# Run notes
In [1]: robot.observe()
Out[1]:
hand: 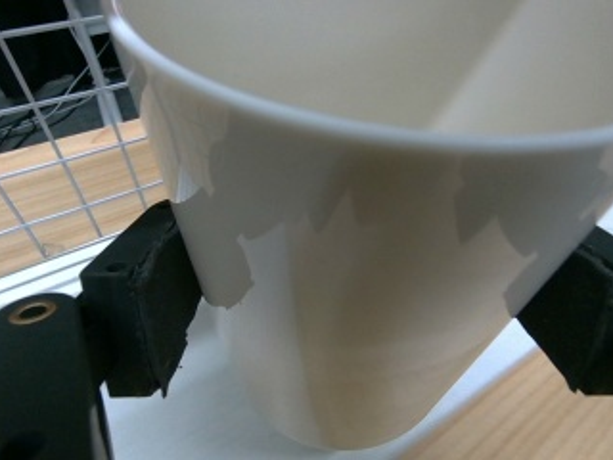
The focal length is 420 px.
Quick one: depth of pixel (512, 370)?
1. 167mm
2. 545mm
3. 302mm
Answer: 1
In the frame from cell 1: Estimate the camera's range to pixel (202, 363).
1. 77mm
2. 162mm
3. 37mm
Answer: 2
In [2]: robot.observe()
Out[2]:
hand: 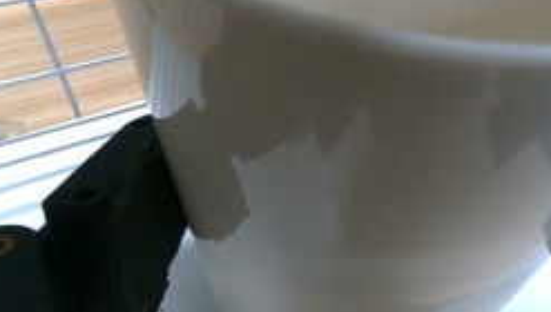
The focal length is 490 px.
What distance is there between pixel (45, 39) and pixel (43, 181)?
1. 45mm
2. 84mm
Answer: 1
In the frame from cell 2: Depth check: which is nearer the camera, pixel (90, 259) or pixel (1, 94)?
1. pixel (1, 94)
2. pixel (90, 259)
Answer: 2
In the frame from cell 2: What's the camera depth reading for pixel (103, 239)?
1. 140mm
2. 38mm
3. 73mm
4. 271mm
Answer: 3
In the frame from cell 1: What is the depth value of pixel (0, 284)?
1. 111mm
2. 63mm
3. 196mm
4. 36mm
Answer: 3
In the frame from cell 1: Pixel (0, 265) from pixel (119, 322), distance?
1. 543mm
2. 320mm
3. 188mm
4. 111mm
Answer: 3
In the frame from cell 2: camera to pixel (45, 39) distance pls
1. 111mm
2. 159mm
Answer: 2
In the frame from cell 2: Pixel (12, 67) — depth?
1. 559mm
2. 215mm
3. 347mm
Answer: 2
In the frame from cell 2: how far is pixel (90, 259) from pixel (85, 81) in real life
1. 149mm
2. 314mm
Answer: 1
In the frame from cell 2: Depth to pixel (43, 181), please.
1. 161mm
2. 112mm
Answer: 1
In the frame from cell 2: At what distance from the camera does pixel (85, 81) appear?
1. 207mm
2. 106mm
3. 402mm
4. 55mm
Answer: 1
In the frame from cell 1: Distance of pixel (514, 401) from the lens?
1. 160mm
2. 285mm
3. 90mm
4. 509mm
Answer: 1
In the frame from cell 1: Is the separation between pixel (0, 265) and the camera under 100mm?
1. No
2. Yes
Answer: 1
